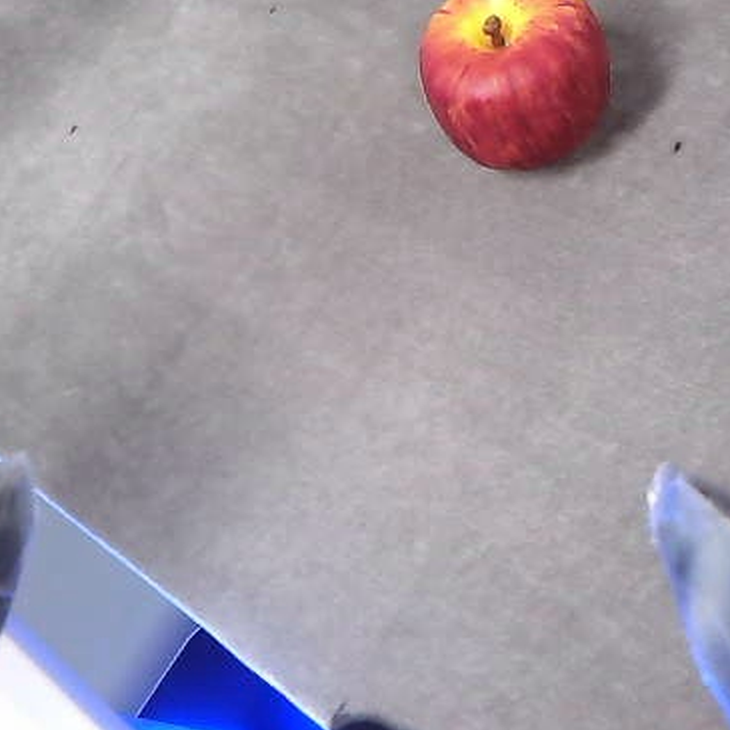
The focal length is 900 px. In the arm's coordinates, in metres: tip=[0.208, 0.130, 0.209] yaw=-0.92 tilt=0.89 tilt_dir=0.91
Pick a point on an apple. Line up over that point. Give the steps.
Apple: at (515, 57)
Going straight down, the gripper lands at: (520, 656)
Gap right in the picture: about 0.021 m
Gap up in the picture: about 0.190 m
Picture right, in the arm's axes = (cos(yaw), sin(yaw)) = (cos(-0.92), sin(-0.92)) = (0.606, -0.796)
Picture up, in the arm's axes = (-sin(yaw), cos(yaw)) = (0.796, 0.606)
Move = gap right * picture right + gap up * picture up = 0.021 * (0.606, -0.796) + 0.190 * (0.796, 0.606) = (0.164, 0.098) m
Target = tip + move = (0.208, 0.130) + (0.164, 0.098) = (0.372, 0.228) m
Length of the move = sqrt(0.164^2 + 0.098^2) = 0.191 m
Lined up before moving (within 0.02 m)? 0.191 >= 0.02, so no
